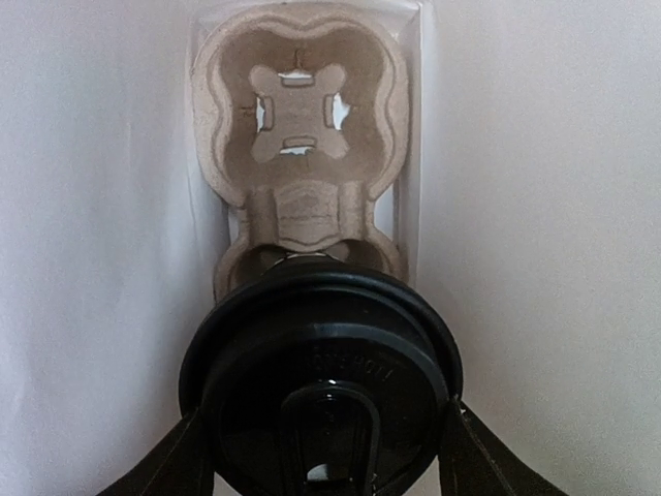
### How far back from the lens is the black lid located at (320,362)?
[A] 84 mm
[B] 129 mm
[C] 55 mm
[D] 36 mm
[A] 84 mm

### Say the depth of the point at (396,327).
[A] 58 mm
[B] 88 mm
[B] 88 mm

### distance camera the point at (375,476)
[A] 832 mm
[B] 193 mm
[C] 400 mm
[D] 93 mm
[D] 93 mm

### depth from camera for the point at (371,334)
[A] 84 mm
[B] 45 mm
[A] 84 mm

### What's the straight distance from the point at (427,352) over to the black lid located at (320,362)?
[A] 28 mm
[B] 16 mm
[A] 28 mm

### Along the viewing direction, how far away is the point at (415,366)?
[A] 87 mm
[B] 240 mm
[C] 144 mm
[A] 87 mm

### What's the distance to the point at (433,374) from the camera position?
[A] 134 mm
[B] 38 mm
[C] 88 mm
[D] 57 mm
[C] 88 mm

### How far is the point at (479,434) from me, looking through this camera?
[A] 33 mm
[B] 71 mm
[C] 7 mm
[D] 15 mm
[B] 71 mm

